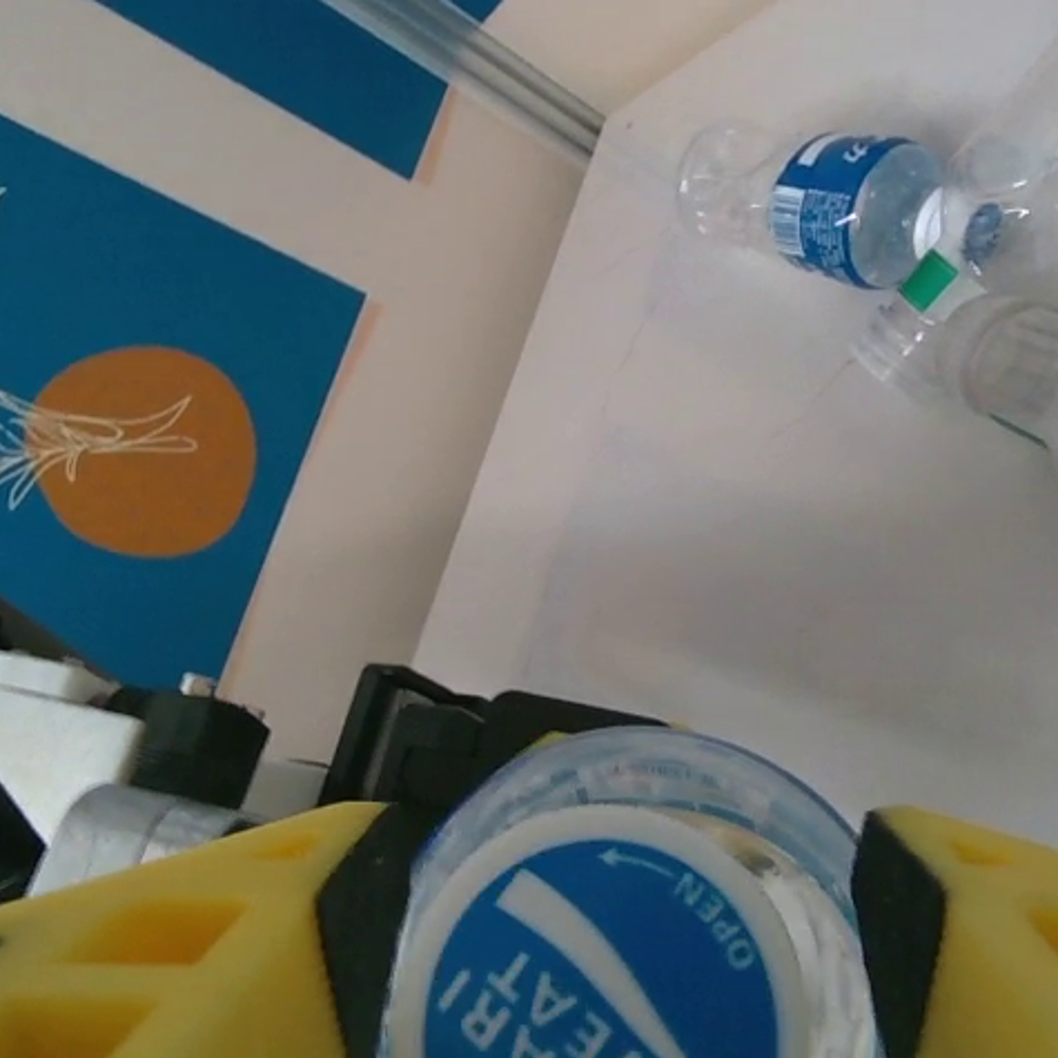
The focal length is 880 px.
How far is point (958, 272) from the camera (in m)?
0.303
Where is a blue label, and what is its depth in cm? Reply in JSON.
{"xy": [600, 956], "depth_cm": 10.3}
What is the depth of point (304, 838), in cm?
8.1
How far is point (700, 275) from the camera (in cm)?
54.6
